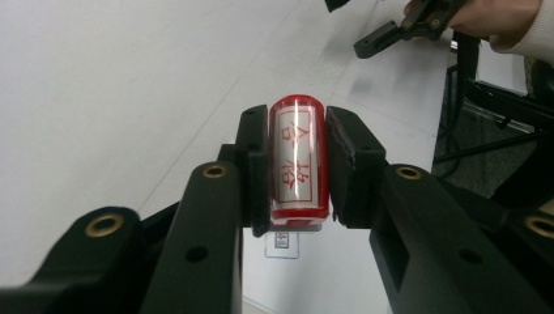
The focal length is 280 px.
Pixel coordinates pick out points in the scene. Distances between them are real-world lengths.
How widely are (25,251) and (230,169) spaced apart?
7.71 inches

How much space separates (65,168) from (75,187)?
20mm

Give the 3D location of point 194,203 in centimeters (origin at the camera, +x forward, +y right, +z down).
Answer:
(6.7, -2.0, 1.1)

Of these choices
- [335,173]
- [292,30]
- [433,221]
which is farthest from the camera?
[292,30]

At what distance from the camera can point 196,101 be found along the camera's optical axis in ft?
0.869

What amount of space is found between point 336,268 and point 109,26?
1.090 feet

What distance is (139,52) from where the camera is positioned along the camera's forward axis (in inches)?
11.42

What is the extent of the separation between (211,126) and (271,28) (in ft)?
0.520

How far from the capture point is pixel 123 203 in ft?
0.686

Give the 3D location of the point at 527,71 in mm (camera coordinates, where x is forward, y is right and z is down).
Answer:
(696, 618, -212)

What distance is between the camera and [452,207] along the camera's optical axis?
0.066 m

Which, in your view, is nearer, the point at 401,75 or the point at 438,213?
the point at 438,213

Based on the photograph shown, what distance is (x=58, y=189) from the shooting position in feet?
0.689

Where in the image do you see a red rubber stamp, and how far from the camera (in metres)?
(298,160), 0.098 metres

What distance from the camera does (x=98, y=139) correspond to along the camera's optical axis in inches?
9.24

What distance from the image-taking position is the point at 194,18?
32.8cm

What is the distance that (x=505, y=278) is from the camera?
1.94 inches

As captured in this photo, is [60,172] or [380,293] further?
[60,172]
